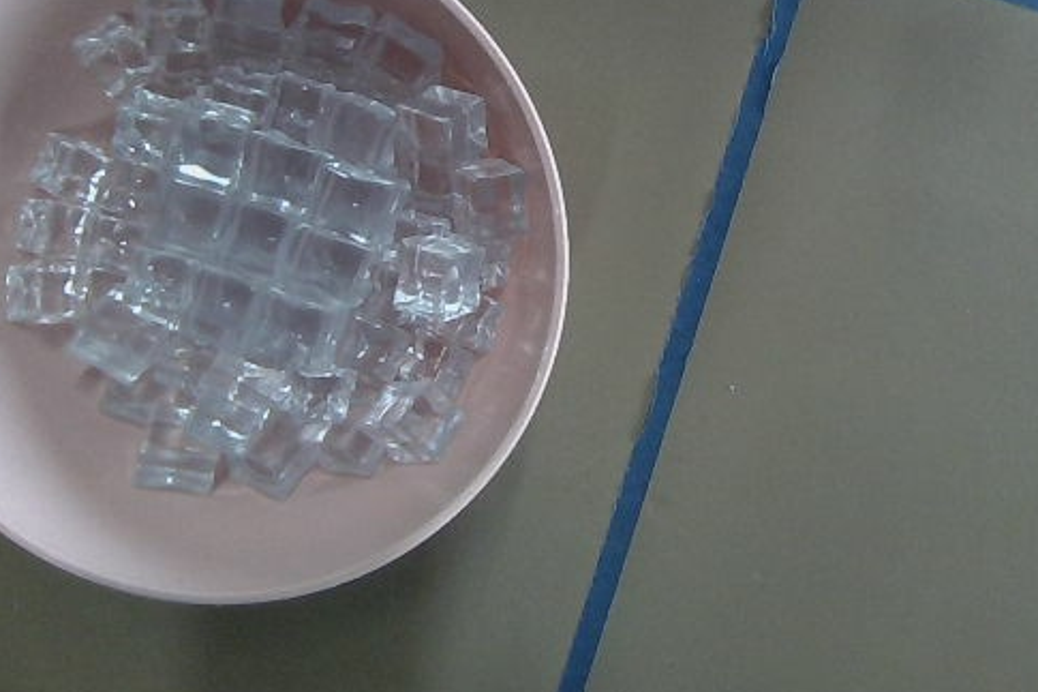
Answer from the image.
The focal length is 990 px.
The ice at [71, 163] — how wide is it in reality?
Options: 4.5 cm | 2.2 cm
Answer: 2.2 cm
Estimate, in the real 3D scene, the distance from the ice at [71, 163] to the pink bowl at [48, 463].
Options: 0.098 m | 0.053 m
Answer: 0.098 m
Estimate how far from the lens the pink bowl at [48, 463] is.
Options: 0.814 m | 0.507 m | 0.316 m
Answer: 0.316 m
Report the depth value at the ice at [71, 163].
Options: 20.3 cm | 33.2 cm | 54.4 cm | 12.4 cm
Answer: 33.2 cm
